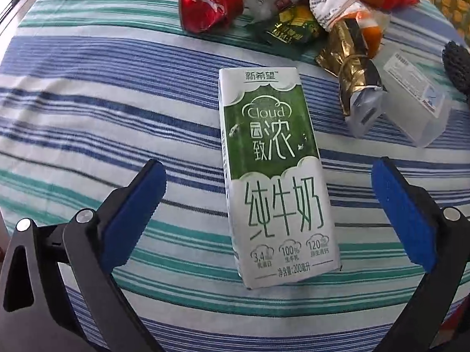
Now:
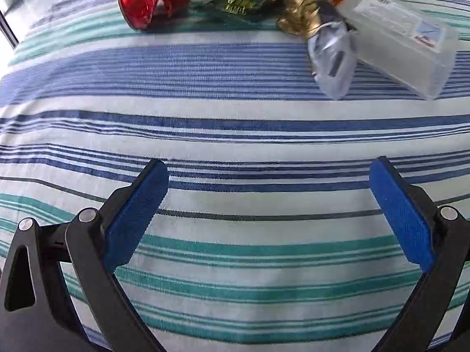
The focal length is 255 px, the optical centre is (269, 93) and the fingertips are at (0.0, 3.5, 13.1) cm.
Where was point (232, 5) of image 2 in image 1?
[279, 30]
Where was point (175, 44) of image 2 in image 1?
[223, 56]
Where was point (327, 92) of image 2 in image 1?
[353, 131]
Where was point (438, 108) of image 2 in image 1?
[425, 155]
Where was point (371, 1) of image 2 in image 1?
[396, 61]
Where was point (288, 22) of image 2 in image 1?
[326, 61]
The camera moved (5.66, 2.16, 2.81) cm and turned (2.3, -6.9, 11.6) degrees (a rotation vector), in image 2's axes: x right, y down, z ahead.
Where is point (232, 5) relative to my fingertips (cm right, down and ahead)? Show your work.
Same point in image 1: (279, 30)
Lens distortion: small
Without the rotation = (279, 30) rotated by (-2.3, 6.9, -11.6) degrees = (298, 36)
Shift in x = 298 - 232 = 66 px
Pixels from centre = 298 - 269 = 29 px
Depth = (focal length * move right - pixels from centre * move ahead) / shift = (255 * 5.66 - 29 * 2.81) / 66 = (1443.3 - 81.49) / 66 = 1361.81 / 66 = 20.6 cm
Right of the camera ≈ -3.1 cm
Down from the camera ≈ -7.5 cm
From the fingertips = (right, down, depth) - fingertips = (-3.1, -7.5, 20.6) - (0.0, 3.5, 13.1) = (-3.1, -11.0, 7.5) cm
Between the fingers? no
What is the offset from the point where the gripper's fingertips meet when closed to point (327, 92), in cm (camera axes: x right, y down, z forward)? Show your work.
Same point in image 1: (353, 131)
Lens distortion: small
Without the rotation = (353, 131) rotated by (-2.3, 6.9, -11.6) degrees = (397, 122)
Shift in x = 397 - 327 = 70 px
Pixels from centre = 397 - 269 = 128 px
Depth = (focal length * move right - pixels from centre * move ahead) / shift = (255 * 5.66 - 128 * 2.81) / 70 = (1443.3 - 359.68) / 70 = 1083.62 / 70 = 15.5 cm
Right of the camera = (x - centre x) * depth / focal length = (327 - 269) * 15.5 / 255 = 3.5 cm
Down from the camera = (y - centre y) * depth / focal length = (92 - 93) * 15.5 / 255 = -0.1 cm
From the fingertips = (right, down, depth) - fingertips = (3.5, -0.1, 15.5) - (0.0, 3.5, 13.1) = (3.5, -3.6, 2.4) cm
Between the fingers? no
